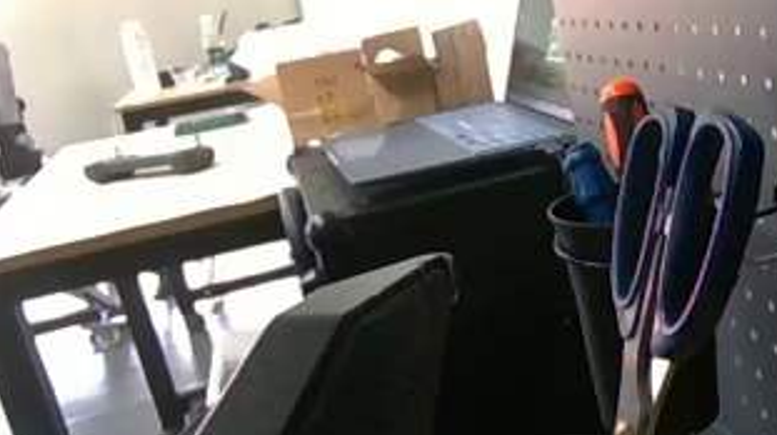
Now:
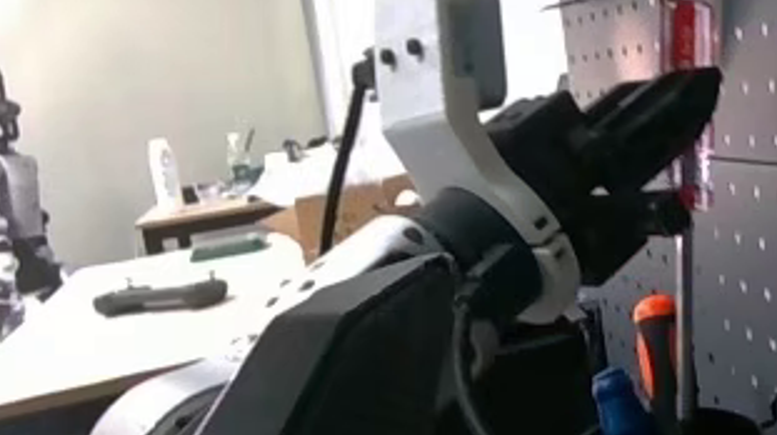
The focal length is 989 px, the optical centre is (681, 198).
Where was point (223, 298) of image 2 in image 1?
[211, 164]
